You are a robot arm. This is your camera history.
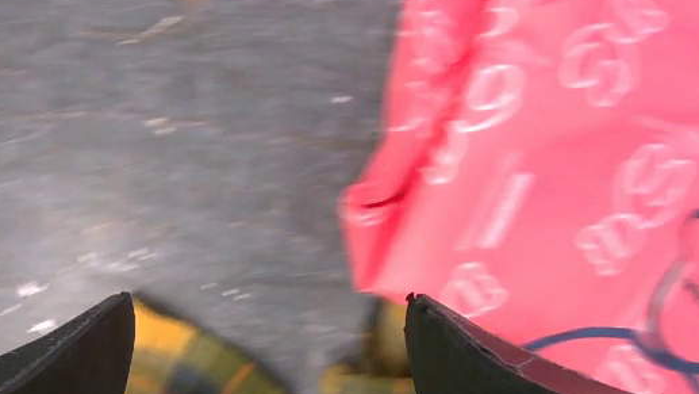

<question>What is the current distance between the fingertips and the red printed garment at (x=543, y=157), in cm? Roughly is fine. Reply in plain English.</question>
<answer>19 cm away.</answer>
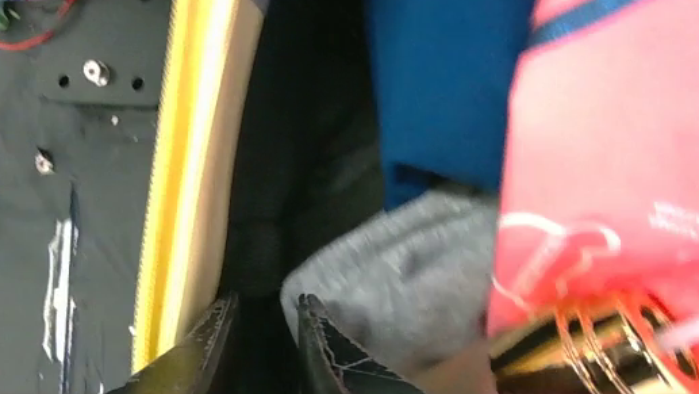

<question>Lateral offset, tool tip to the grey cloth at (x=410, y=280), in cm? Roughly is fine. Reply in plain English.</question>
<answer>About 4 cm right, I think.</answer>
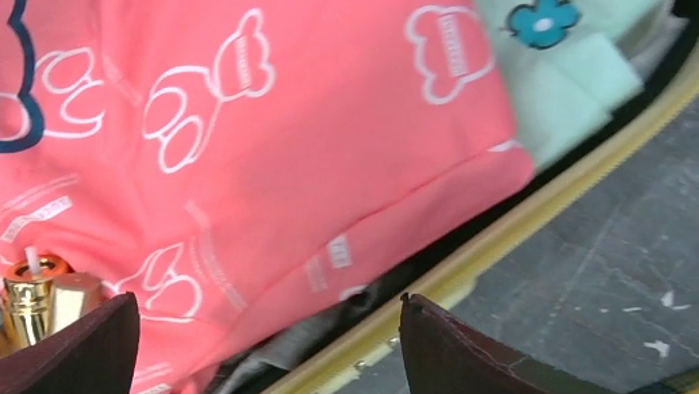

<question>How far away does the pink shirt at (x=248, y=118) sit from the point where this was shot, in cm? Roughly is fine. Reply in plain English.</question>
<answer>Maybe 18 cm.</answer>
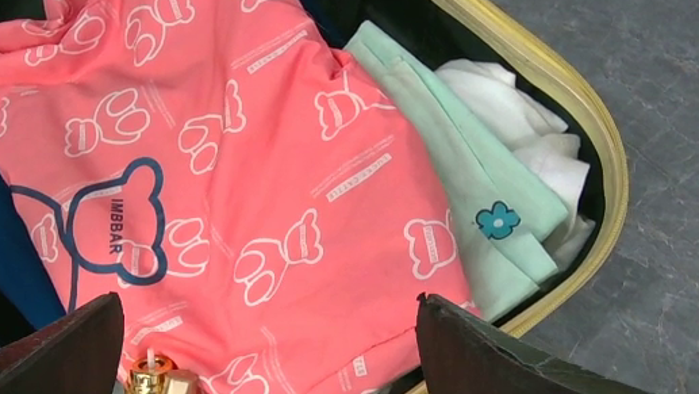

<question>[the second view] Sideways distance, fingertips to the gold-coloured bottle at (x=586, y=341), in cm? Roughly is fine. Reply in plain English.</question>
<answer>7 cm right, roughly.</answer>
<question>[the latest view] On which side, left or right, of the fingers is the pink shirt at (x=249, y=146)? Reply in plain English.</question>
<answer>For the pink shirt at (x=249, y=146), it's left.</answer>
